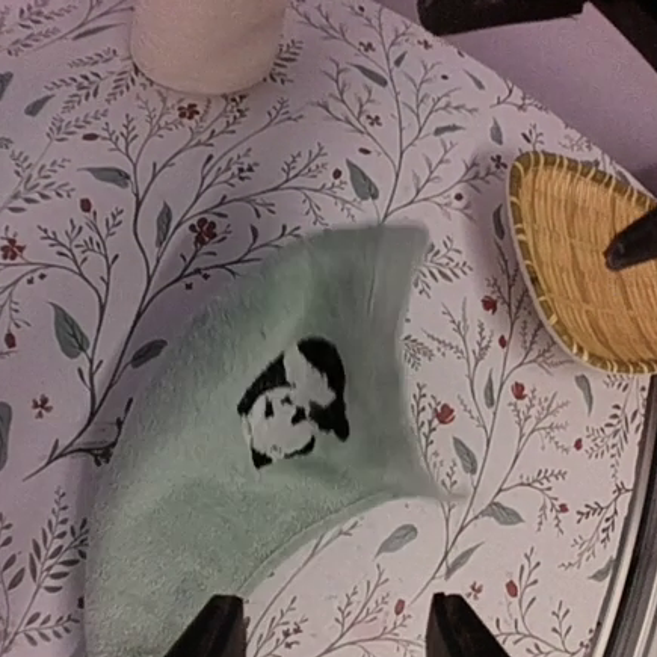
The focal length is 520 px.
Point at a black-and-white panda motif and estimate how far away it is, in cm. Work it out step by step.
Pixel: (293, 404)
Edge pixels: (280, 355), (309, 452)
Size in the image = sqrt((309 - 280)**2 + (452 - 355)**2) = 101 px
True size ~ 4.9 cm
Distance = focal length * true size / size in the image = 520 * 4.9 / 101 = 25.2 cm
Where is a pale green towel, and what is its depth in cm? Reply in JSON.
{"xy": [269, 431], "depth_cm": 23.5}
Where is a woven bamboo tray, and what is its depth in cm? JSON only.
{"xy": [632, 320], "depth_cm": 33.5}
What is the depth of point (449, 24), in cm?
12.9
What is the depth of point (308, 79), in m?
0.33
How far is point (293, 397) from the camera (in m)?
0.24
